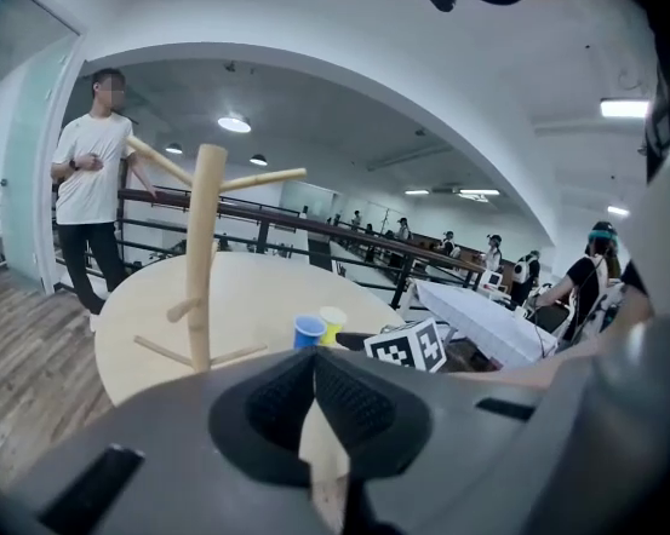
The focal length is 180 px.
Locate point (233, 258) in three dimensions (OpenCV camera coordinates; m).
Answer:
(-0.496, -0.042, 0.814)

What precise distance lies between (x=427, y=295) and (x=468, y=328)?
1.170ft

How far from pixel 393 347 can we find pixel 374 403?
16.5cm

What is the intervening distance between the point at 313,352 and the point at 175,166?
16.3 cm

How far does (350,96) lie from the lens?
2.439 meters

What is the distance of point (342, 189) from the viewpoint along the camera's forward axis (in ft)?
17.702

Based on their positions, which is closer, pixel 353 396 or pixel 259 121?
pixel 353 396

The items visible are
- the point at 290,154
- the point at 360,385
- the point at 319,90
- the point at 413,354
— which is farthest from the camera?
the point at 290,154

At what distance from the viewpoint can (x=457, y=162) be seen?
3650 millimetres

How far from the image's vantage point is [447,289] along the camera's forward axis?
4.613 feet

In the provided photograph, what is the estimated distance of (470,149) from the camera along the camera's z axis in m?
1.402

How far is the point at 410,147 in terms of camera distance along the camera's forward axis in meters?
3.694

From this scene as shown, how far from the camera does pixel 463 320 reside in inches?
36.72

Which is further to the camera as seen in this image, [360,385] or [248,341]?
[248,341]

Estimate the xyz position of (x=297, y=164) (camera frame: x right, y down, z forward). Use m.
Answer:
(-1.047, -3.006, 4.758)

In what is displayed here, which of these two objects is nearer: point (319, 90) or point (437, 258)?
point (437, 258)

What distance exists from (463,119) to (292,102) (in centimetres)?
312.0

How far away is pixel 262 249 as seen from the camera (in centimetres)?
120.9

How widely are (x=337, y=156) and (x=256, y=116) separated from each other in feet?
8.475

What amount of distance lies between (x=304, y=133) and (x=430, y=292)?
4.697 m

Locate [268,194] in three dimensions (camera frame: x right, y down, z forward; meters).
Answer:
(-2.026, -2.261, 5.133)

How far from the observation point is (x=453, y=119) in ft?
3.936

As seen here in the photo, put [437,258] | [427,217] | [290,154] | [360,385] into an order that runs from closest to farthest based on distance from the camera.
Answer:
1. [360,385]
2. [437,258]
3. [290,154]
4. [427,217]
